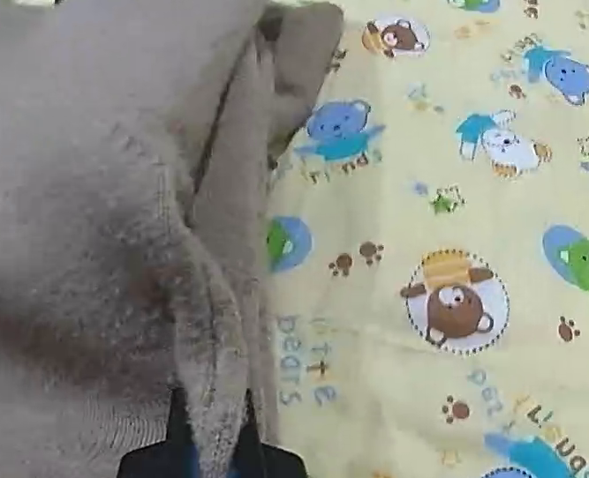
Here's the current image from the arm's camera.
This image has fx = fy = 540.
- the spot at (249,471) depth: 3.5 inches
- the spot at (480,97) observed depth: 7.7 inches
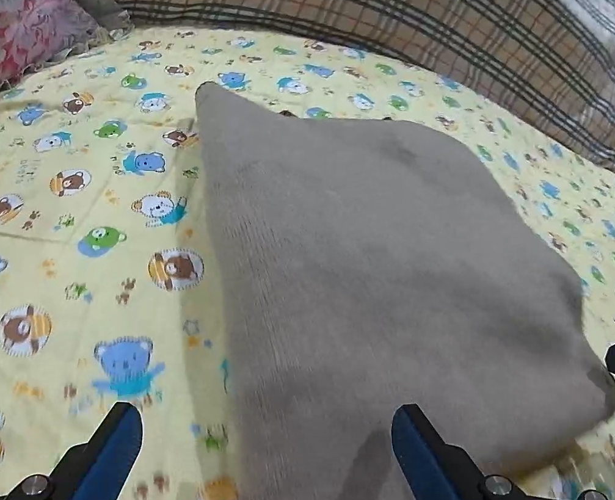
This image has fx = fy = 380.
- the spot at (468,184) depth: 10.3 inches
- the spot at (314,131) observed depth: 10.3 inches
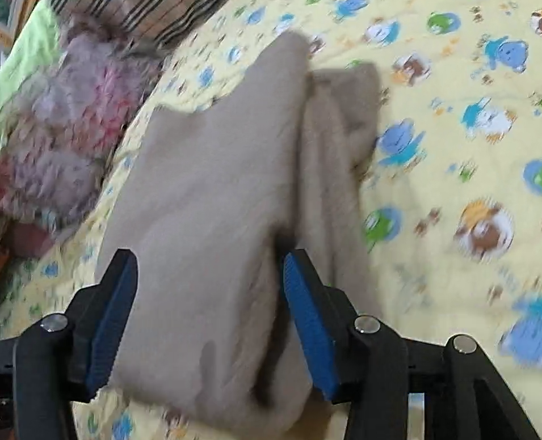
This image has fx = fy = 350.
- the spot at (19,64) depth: 22.1 inches
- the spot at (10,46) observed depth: 40.4 inches
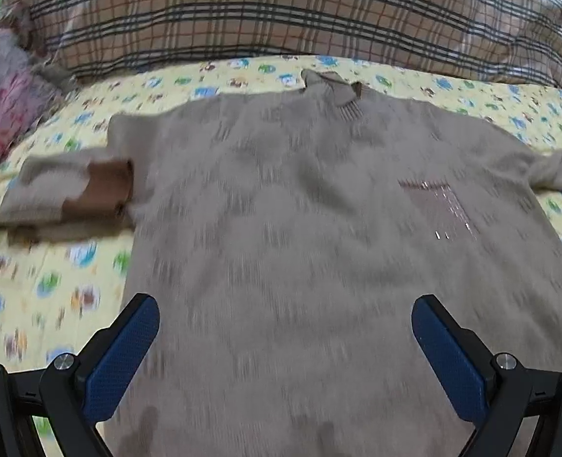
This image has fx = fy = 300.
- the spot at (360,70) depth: 16.7 inches
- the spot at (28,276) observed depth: 8.7 inches
